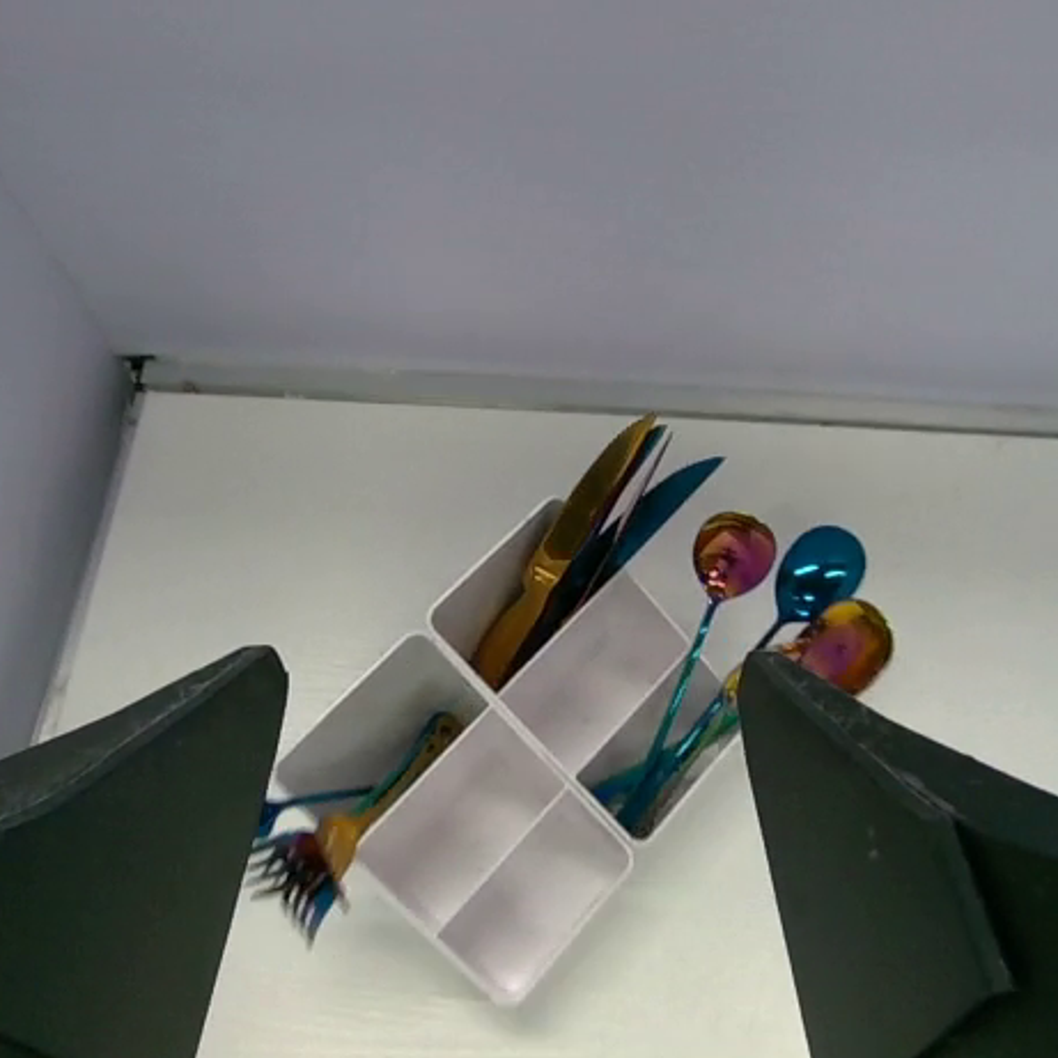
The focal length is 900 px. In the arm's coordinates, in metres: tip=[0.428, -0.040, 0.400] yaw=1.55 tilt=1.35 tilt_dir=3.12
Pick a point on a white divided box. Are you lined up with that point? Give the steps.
White divided box: pixel (499, 854)
Going straight down, the gripper lands at: (512, 905)
Offset right in the picture ≈ -0.009 m
Offset up in the picture ≈ 0.026 m
Picture right, in the arm's axes = (cos(yaw), sin(yaw)) = (cos(1.55), sin(1.55)) = (0.021, 1.000)
Picture up, in the arm's axes = (-sin(yaw), cos(yaw)) = (-1.000, 0.021)
Move = offset right * picture right + offset up * picture up = -0.009 * (0.021, 1.000) + 0.026 * (-1.000, 0.021) = (-0.026, -0.008) m
New position = tip + move = (0.428, -0.040) + (-0.026, -0.008) = (0.402, -0.048) m
Length of the move = sqrt((-0.026)^2 + (-0.008)^2) = 0.027 m
Lined up (within 0.02 m)? 0.027 >= 0.02, so no
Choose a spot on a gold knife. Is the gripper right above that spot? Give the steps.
Gold knife: pixel (602, 483)
Going straight down, the gripper lands at: (512, 905)
Offset right in the picture ≈ 0.037 m
Offset up in the picture ≈ 0.167 m
Picture right, in the arm's axes = (cos(yaw), sin(yaw)) = (cos(1.55), sin(1.55)) = (0.021, 1.000)
Picture up, in the arm's axes = (-sin(yaw), cos(yaw)) = (-1.000, 0.021)
Move = offset right * picture right + offset up * picture up = 0.037 * (0.021, 1.000) + 0.167 * (-1.000, 0.021) = (-0.166, 0.041) m
New position = tip + move = (0.428, -0.040) + (-0.166, 0.041) = (0.262, 0.001) m
Length of the move = sqrt((-0.166)^2 + 0.041^2) = 0.171 m
Lined up (within 0.02 m)? 0.171 >= 0.02, so no
